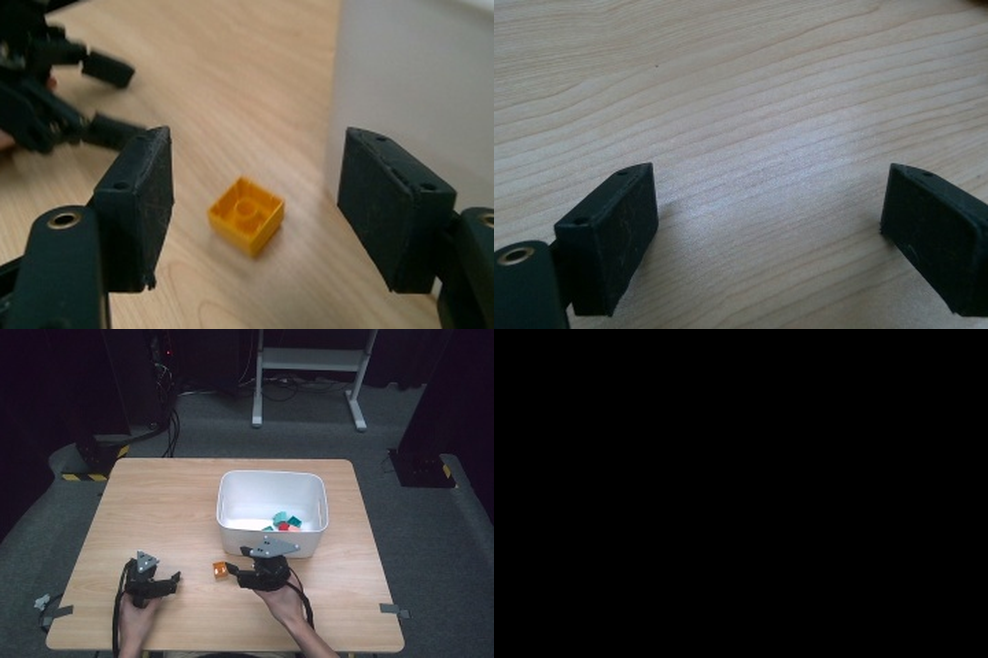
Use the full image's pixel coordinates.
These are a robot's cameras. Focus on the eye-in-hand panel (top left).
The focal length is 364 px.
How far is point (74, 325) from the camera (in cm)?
4.7
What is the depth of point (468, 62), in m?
0.097
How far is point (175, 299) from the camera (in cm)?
19.2
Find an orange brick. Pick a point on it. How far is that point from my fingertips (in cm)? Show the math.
Where the fingertips would meet: pixel (256, 164), depth ~ 11.2 cm
Orange brick: pixel (248, 214), depth ~ 20.7 cm
Ahead = object depth - fingertip depth = 20.7 - 11.2 = 9.5 cm
Right of the fingertips ~ 0.3 cm
Down from the fingertips ~ 3.4 cm
Distance = sqrt(ahead**2 + right**2 + down**2) = sqrt(9.5**2 + 0.3**2 + 3.4**2) = 10.1 cm
